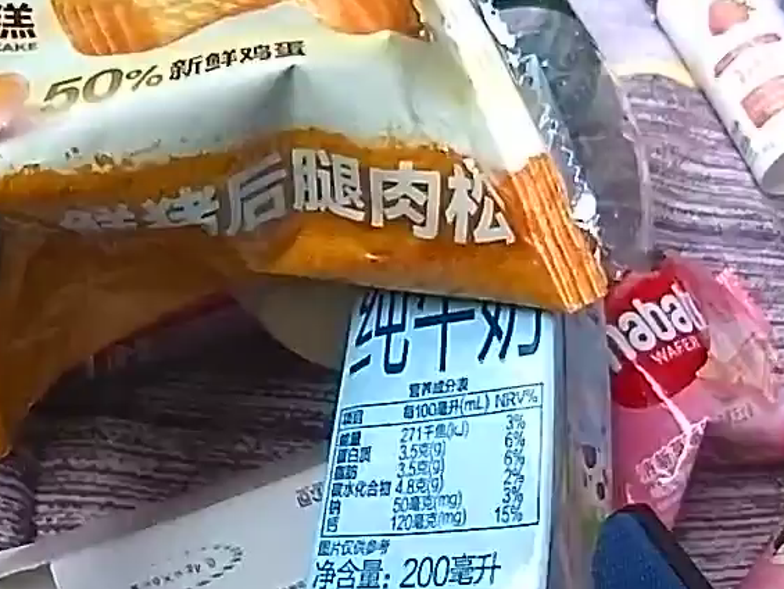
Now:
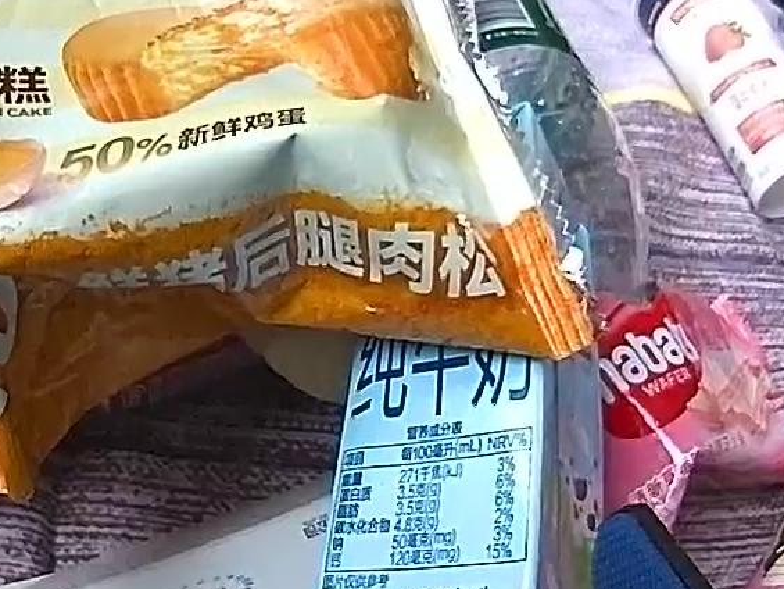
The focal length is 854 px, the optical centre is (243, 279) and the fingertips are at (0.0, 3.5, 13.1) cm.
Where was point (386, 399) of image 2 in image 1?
[387, 355]
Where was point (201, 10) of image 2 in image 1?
out of view
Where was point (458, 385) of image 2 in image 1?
[463, 340]
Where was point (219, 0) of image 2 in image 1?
out of view
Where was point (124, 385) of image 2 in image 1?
[108, 342]
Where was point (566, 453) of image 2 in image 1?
[575, 417]
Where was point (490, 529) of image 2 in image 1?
[499, 491]
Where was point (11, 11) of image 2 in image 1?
out of view
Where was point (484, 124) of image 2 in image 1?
[491, 68]
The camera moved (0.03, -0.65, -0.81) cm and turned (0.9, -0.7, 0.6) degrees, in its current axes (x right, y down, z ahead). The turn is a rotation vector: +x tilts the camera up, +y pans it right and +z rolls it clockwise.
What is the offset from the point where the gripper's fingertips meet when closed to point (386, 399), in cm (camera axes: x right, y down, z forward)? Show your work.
Match in image 1: (387, 355)
Lens distortion: small
With the camera's turn undone = (387, 355) rotated by (-0.9, 0.7, -0.6) degrees = (399, 367)
Shift in y = 367 - 399 = -32 px
Pixels from centre = 367 - 279 = 88 px
Depth = (focal length * move down - pixels from centre * move ahead) / shift = (854 * (-0.65) - 88 * (-0.81)) / (-32) = (-555.1 - (-71.28)) / (-32) = -483.82 / (-32) = 15.1 cm
Right of the camera = (x - centre x) * depth / focal length = (386 - 243) * 15.1 / 854 = 2.5 cm
Down from the camera = (y - centre y) * depth / focal length = (399 - 279) * 15.1 / 854 = 2.1 cm
Offset = (right, down, depth) - fingertips = (2.5, 2.1, 15.1) - (0.0, 3.5, 13.1) = (2.5, -1.4, 2.0) cm
Would the fingertips close on that exact spot? no
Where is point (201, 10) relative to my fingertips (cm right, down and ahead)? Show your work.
Match in image 1: out of view, so can't triangulate
Depth by eye ≈ 16.0 cm
Right of the camera ≈ -0.8 cm
Down from the camera ≈ -5.2 cm
Offset = (right, down, depth) - fingertips = (-0.8, -5.2, 16.0) - (0.0, 3.5, 13.1) = (-0.8, -8.7, 2.9) cm
Would the fingertips close on that exact spot? no
